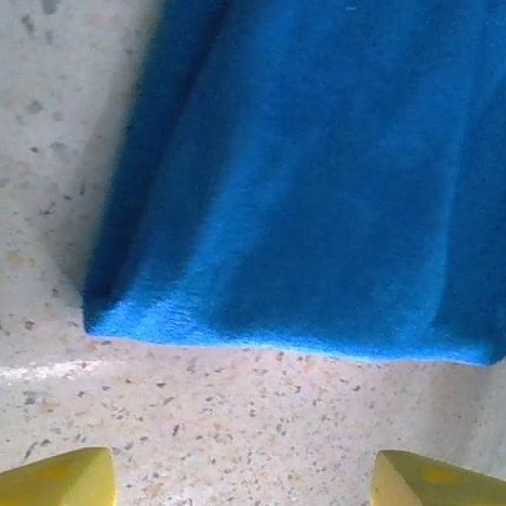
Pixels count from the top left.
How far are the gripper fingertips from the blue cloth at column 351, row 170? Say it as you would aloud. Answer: eight centimetres
